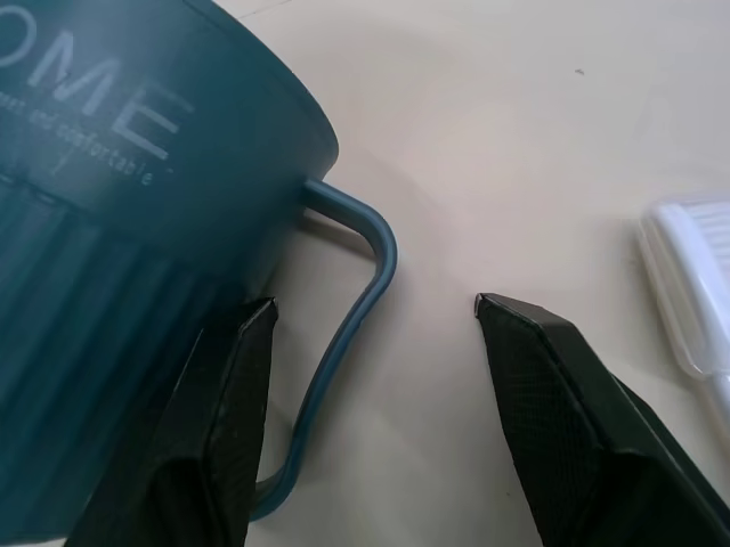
In this image, is the handle @ x=339, y=339 over 16 centimeters away from the camera?
no
Distance from camera: which is greater, the spot at x=598, y=253 or the spot at x=63, y=344?
the spot at x=598, y=253
Report the point-to-point distance between the spot at x=106, y=38 and the handle @ x=339, y=339. A rough figure will do.
~7 centimeters
How far do you reckon the spot at x=475, y=260 is from the spot at x=598, y=253? A rough figure will do.
~3 centimeters
which one closer to camera, the spot at x=106, y=38 or the spot at x=288, y=490?
the spot at x=106, y=38
From where the camera is, is the spot at x=55, y=280 the more distant one compared to the spot at x=475, y=260?
no
How far is the spot at x=617, y=223 from where the picture was taken? A rough figure will do.
~10 centimeters
